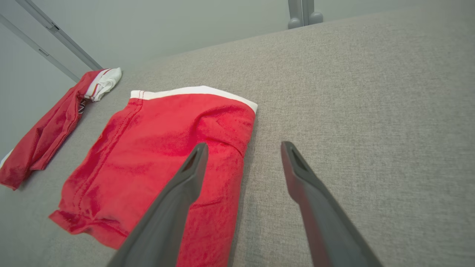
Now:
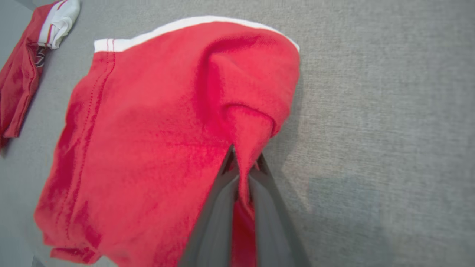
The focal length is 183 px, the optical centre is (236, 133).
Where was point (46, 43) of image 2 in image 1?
[91, 96]
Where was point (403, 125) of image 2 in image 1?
[361, 130]
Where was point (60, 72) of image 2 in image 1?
[100, 117]
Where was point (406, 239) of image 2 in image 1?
[380, 204]
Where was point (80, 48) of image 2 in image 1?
[121, 100]
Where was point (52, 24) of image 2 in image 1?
[98, 83]
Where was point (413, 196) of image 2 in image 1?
[377, 173]
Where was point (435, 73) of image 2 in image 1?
[376, 101]
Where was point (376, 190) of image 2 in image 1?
[352, 172]
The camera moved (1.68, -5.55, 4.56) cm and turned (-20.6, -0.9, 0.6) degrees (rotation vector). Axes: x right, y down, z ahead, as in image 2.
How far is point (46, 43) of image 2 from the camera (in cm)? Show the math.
Same point in image 1: (91, 96)
Lens distortion: too large to triangulate
Depth ≈ 30.7 cm
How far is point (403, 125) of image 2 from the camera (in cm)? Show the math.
Same point in image 1: (361, 130)
Lens distortion: too large to triangulate
Depth ≈ 10.5 cm
